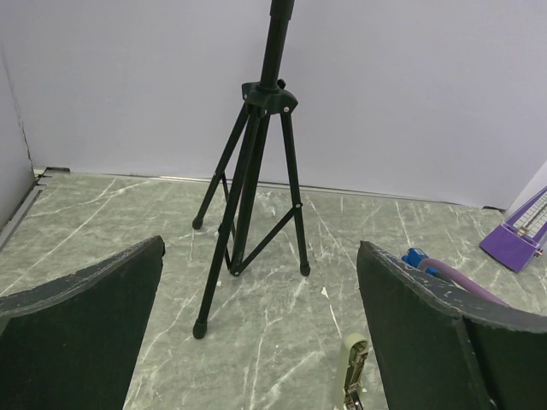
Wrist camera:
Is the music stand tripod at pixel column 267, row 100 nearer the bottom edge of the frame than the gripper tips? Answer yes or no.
No
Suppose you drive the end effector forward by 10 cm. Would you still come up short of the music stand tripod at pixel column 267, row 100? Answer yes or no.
Yes
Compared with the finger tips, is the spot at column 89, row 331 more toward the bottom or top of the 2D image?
Bottom
